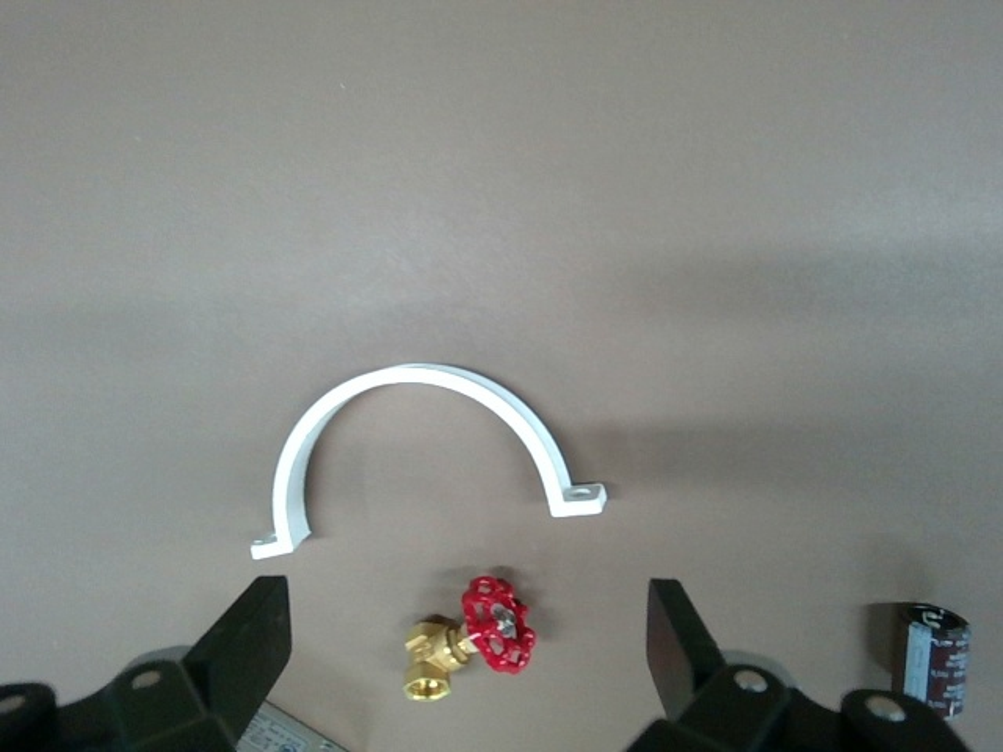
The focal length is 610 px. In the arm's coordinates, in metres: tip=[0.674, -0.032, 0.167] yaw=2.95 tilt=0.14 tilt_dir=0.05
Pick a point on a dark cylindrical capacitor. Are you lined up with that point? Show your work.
Dark cylindrical capacitor: at (931, 666)
Where the gripper would land: (531, 457)
Offset right in the picture: about 0.197 m
Offset up in the picture: about -0.095 m
Picture right, in the arm's axes = (cos(yaw), sin(yaw)) = (cos(2.95), sin(2.95)) = (-0.982, 0.190)
Picture up, in the arm's axes = (-sin(yaw), cos(yaw)) = (-0.190, -0.982)
Move = offset right * picture right + offset up * picture up = 0.197 * (-0.982, 0.190) + (-0.095) * (-0.190, -0.982) = (-0.175, 0.131) m
Goal = tip + move = (0.674, -0.032) + (-0.175, 0.131) = (0.499, 0.099) m
Length of the move = sqrt((-0.175)^2 + 0.131^2) = 0.219 m
Lined up (within 0.02 m)? 0.219 >= 0.02, so no
